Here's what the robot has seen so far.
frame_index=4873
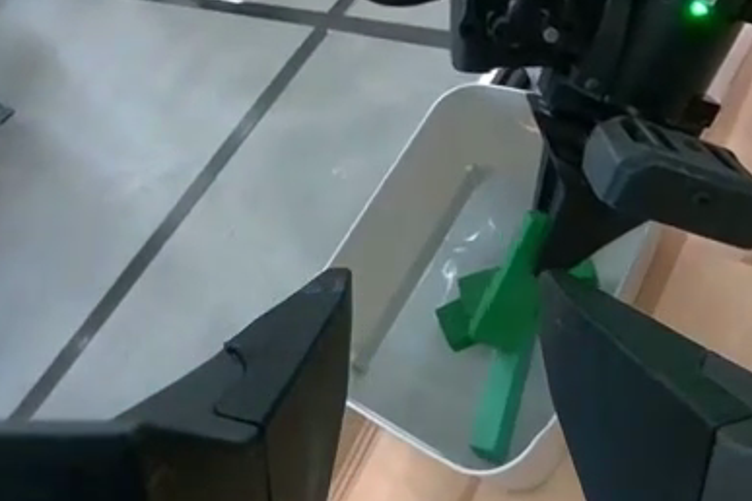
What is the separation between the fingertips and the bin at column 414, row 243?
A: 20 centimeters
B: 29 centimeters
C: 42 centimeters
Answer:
B
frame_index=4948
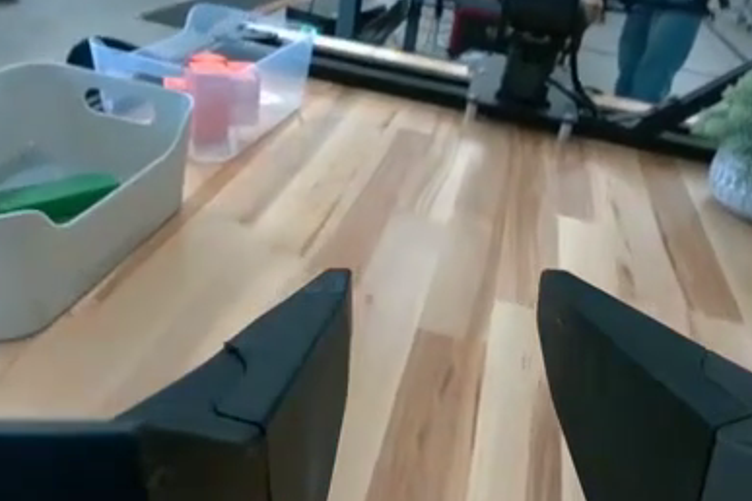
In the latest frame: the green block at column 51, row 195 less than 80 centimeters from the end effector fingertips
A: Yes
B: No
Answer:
A
